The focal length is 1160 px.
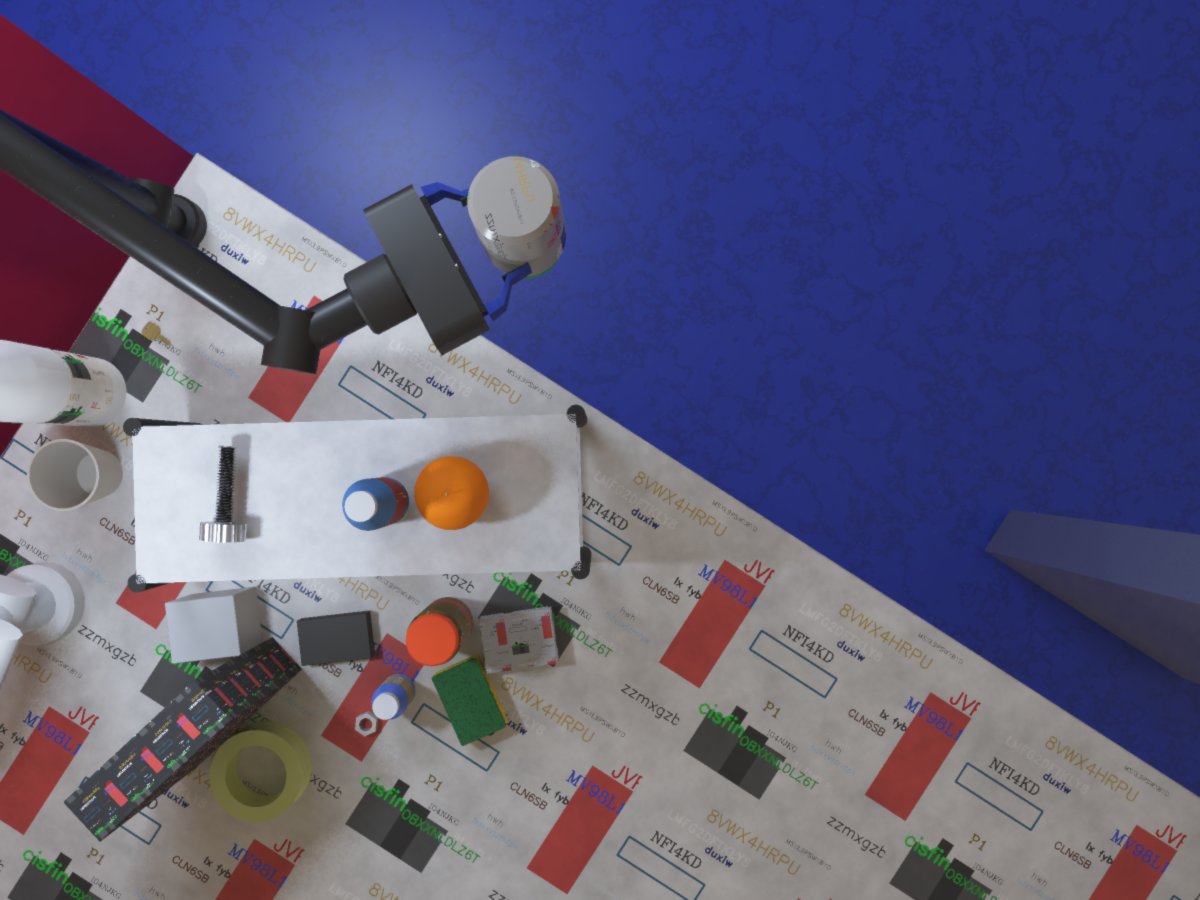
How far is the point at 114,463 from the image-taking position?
1457mm

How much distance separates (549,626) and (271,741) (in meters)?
0.370

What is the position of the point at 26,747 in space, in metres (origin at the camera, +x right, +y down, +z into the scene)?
(-0.732, 0.380, 1.484)

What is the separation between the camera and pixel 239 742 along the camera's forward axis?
143.5cm

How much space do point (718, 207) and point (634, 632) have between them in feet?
3.741

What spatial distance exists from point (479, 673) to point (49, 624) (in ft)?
1.769

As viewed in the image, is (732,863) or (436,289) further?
(732,863)

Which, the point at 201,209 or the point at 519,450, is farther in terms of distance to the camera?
the point at 201,209

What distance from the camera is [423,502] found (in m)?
1.213

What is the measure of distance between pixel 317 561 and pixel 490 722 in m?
0.328

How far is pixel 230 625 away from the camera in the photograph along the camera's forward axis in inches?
54.77

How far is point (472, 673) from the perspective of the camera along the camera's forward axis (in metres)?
1.451

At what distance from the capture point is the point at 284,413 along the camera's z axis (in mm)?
1485

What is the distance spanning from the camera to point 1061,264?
234.3 centimetres

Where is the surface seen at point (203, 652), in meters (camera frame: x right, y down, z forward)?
(-0.474, 0.242, 1.391)

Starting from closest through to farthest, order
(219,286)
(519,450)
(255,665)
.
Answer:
(219,286)
(519,450)
(255,665)

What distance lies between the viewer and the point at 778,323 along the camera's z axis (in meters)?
2.343
